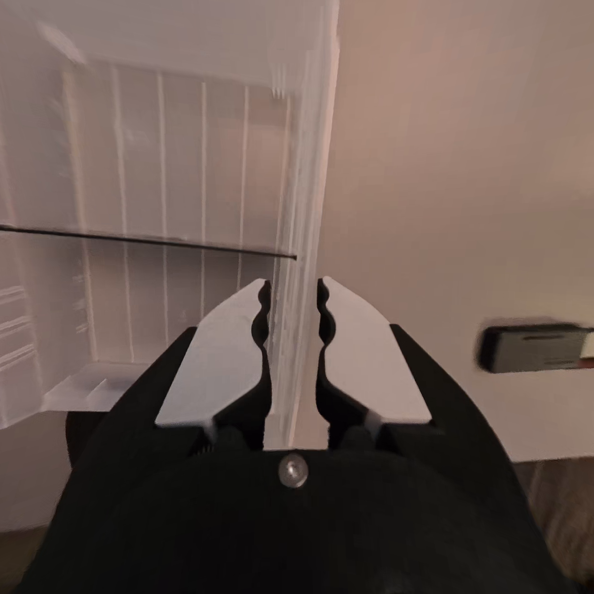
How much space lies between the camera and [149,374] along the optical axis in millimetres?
75

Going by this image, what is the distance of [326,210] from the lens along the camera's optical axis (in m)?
0.24

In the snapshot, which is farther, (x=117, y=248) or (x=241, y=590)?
(x=117, y=248)

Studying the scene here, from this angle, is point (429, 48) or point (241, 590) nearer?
point (241, 590)

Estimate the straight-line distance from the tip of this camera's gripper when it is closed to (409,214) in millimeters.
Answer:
174

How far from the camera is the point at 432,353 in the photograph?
0.30 meters

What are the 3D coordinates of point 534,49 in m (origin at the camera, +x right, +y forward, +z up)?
(0.228, 0.239, 0.238)

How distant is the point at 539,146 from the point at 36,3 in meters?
0.44

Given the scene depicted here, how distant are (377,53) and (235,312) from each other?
0.26m

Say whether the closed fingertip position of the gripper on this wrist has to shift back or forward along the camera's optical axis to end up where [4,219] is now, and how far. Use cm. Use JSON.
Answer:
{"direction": "forward", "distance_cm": 2.4}

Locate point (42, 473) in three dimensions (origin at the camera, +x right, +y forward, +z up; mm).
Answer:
(-284, 278, -197)

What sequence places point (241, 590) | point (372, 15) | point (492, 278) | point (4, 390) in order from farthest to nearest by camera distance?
point (492, 278), point (372, 15), point (4, 390), point (241, 590)

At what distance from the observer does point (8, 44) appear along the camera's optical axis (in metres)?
0.16

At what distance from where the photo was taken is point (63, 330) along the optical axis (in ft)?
0.72

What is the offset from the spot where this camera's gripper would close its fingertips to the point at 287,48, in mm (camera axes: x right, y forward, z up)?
(-6, 38, 175)

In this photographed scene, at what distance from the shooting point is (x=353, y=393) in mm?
69

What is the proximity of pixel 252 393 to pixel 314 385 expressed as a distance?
0.767 feet

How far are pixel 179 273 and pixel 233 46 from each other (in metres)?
0.18

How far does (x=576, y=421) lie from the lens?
1.253 ft

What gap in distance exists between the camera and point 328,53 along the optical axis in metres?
0.15

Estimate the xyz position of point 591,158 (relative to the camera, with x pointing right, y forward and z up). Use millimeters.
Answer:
(326, 276, 153)

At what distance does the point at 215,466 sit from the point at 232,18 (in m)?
0.25

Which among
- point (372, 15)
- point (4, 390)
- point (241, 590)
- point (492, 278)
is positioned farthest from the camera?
point (492, 278)

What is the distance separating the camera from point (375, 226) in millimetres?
250

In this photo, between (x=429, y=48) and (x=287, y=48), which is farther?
(x=429, y=48)

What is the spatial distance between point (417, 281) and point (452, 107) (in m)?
0.17

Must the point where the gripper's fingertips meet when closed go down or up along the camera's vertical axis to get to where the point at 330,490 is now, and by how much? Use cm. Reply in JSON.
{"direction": "down", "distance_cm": 4.4}
